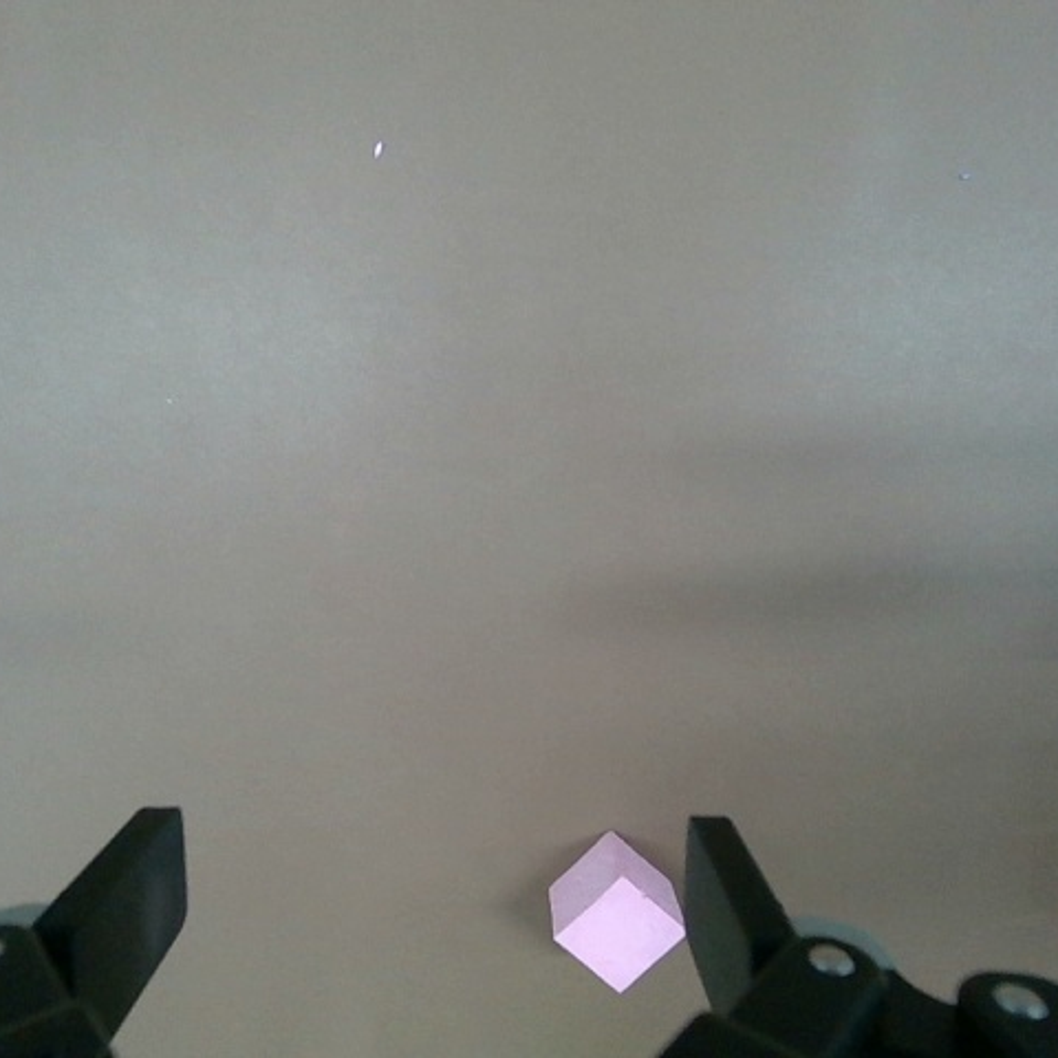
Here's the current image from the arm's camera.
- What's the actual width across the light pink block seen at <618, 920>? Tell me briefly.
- Approximately 79mm.
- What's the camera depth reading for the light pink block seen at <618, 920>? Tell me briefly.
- I'd say 546mm.
